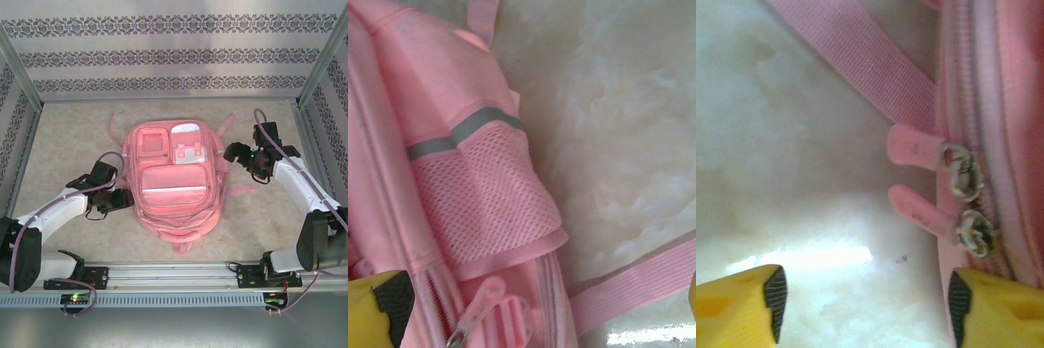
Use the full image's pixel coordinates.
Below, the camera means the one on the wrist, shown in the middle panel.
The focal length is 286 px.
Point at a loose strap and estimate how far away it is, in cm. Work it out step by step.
Pixel: (658, 272)
Endpoints: (653, 258), (668, 294)
Size in pixels = √((668 - 653)² + (294 - 258)²) = 39 px
Real size ≈ 2.6 cm
Distance from the camera = focal length · real size / size in pixels = 286 · 2.6 / 39 = 19.1 cm
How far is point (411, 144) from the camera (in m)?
0.162
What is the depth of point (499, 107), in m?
0.162
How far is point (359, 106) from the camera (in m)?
0.148
